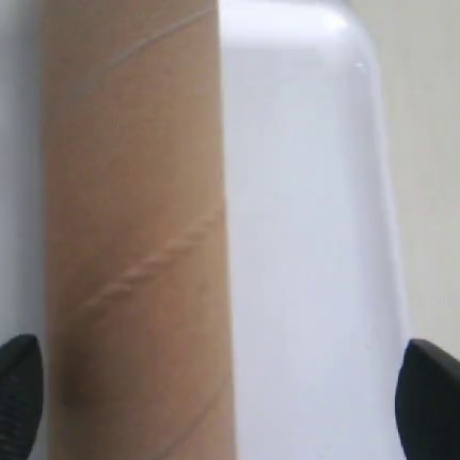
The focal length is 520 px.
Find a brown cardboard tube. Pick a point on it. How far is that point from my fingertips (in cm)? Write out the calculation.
Where the fingertips would meet: pixel (226, 373), depth: about 12.0 cm
Brown cardboard tube: pixel (143, 440), depth: about 12.9 cm
Ahead = object depth - fingertip depth = 12.9 - 12.0 = 0.9 cm
Right of the fingertips: about -2.0 cm
Down from the fingertips: about 1.8 cm
Distance = sqrt(ahead^2 + right^2 + down^2) = sqrt(0.9^2 + (-2.0)^2 + 1.8^2) = 2.8 cm
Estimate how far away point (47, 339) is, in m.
0.138
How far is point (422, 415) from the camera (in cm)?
10.8
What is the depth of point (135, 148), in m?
0.131
